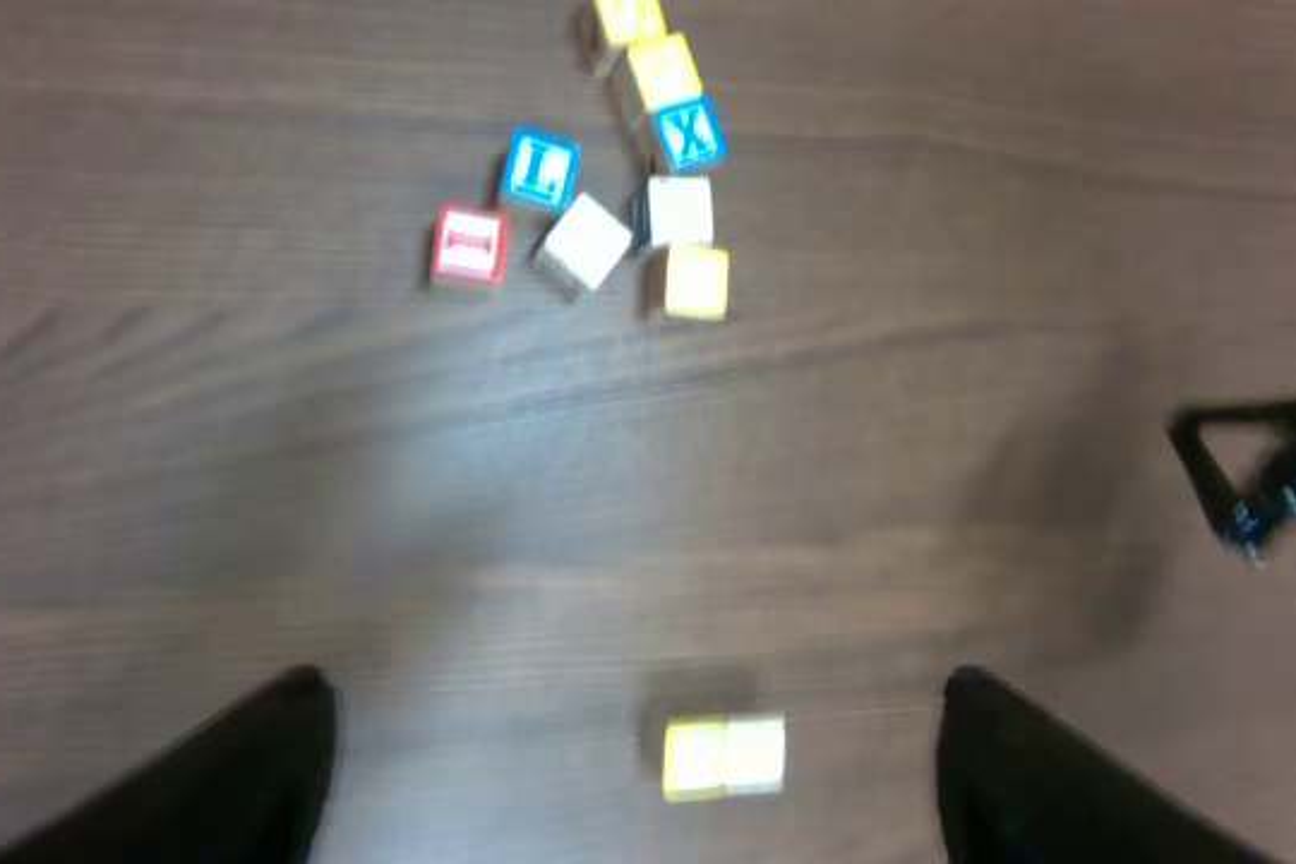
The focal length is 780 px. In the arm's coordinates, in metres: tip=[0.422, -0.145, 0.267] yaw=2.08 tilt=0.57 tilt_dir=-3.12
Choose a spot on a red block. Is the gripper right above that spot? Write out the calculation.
Red block: pixel (469, 226)
Where the gripper would land: (450, 528)
Offset right in the image ~ 0.003 m
Offset up in the image ~ 0.131 m
Image right, in the arm's axes = (cos(yaw), sin(yaw)) = (cos(2.08), sin(2.08)) = (-0.487, 0.873)
Image up, in the arm's axes = (-sin(yaw), cos(yaw)) = (-0.873, -0.487)
Move = offset right * image right + offset up * image up = 0.003 * (-0.487, 0.873) + 0.131 * (-0.873, -0.487) = (-0.116, -0.061) m
Goal = tip + move = (0.422, -0.145) + (-0.116, -0.061) = (0.306, -0.206) m
Distance to move = sqrt((-0.116)**2 + (-0.061)**2) = 0.131 m
Lined up (within 0.02 m)? 0.131 >= 0.02, so no
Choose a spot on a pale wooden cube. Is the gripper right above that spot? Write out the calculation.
Pale wooden cube: pixel (673, 219)
Where the gripper would land: (450, 528)
Offset right in the image ~ 0.096 m
Offset up in the image ~ 0.142 m
Image right, in the arm's axes = (cos(yaw), sin(yaw)) = (cos(2.08), sin(2.08)) = (-0.487, 0.873)
Image up, in the arm's axes = (-sin(yaw), cos(yaw)) = (-0.873, -0.487)
Move = offset right * image right + offset up * image up = 0.096 * (-0.487, 0.873) + 0.142 * (-0.873, -0.487) = (-0.171, 0.015) m
Goal = tip + move = (0.422, -0.145) + (-0.171, 0.015) = (0.251, -0.130) m
Distance to move = sqrt((-0.171)**2 + 0.015**2) = 0.172 m
Lined up (within 0.02 m)? 0.172 >= 0.02, so no
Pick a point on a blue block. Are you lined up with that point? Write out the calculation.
Blue block: pixel (687, 130)
Where the gripper would land: (450, 528)
Offset right in the image ~ 0.102 m
Offset up in the image ~ 0.185 m
Image right, in the arm's axes = (cos(yaw), sin(yaw)) = (cos(2.08), sin(2.08)) = (-0.487, 0.873)
Image up, in the arm's axes = (-sin(yaw), cos(yaw)) = (-0.873, -0.487)
Move = offset right * image right + offset up * image up = 0.102 * (-0.487, 0.873) + 0.185 * (-0.873, -0.487) = (-0.211, -0.001) m
Goal = tip + move = (0.422, -0.145) + (-0.211, -0.001) = (0.211, -0.146) m
Distance to move = sqrt((-0.211)**2 + (-0.001)**2) = 0.211 m
Lined up (within 0.02 m)? 0.211 >= 0.02, so no
